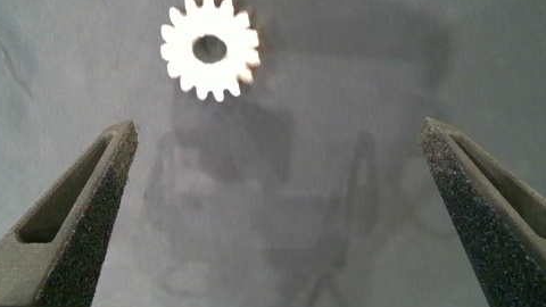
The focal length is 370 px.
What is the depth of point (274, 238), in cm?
22.2
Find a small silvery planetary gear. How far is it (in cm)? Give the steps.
Pixel: (209, 54)
Edge pixels: (162, 47), (256, 47)
Size in pixels = 256 - 162 = 94 px
Actual size ~ 4.0 cm
Depth = focal length * actual size / size in pixels = 370 * 4.0 / 94 = 15.7 cm
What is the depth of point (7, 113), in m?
0.209
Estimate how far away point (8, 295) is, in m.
0.066
